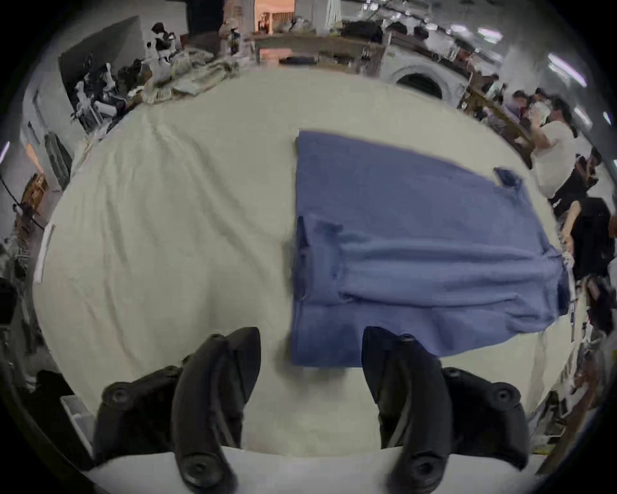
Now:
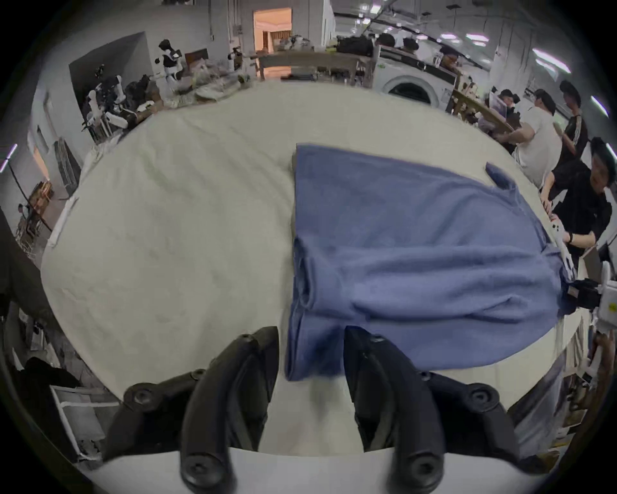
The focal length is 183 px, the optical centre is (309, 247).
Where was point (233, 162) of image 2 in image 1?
[192, 209]
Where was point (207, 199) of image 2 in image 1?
[162, 278]
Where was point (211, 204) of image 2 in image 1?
[167, 290]
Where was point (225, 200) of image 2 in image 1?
[182, 286]
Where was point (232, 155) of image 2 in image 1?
[191, 193]
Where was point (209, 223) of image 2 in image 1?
[169, 322]
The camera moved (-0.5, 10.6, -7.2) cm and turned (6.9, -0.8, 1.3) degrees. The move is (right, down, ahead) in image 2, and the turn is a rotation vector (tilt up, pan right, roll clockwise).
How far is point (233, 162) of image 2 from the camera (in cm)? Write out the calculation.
In image 1: (192, 209)
Lens distortion: too large to triangulate
Depth by eye: about 23.3 cm
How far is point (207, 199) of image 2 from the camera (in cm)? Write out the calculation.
In image 1: (162, 278)
Lens distortion: too large to triangulate
Depth by eye: about 19.9 cm
